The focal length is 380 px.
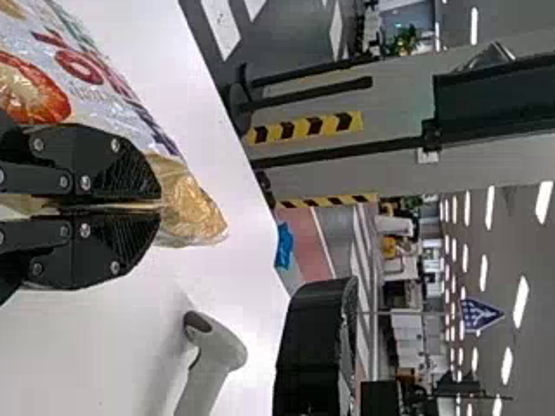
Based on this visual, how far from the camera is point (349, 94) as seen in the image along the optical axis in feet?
8.352

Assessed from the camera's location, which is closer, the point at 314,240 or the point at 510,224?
the point at 314,240

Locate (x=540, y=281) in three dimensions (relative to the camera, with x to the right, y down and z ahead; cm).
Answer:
(359.3, 101.0, 509.6)

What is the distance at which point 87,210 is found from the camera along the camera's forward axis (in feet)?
0.699

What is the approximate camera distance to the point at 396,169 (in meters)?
2.458

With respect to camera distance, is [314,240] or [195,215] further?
[314,240]

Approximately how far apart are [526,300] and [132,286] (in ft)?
22.152

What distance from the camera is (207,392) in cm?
43.5

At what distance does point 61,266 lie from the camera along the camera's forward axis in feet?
0.609

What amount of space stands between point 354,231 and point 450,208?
4.464 meters

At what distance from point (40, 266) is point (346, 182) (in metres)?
2.518

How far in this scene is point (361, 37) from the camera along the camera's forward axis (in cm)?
804.7

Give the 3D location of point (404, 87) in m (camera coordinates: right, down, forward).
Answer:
(0.823, -0.779, 2.415)

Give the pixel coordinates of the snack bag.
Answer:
[84,66]

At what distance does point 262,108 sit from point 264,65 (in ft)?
2.594

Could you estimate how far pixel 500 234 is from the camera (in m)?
6.791

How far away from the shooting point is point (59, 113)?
220 mm

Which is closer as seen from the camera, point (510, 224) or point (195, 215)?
point (195, 215)
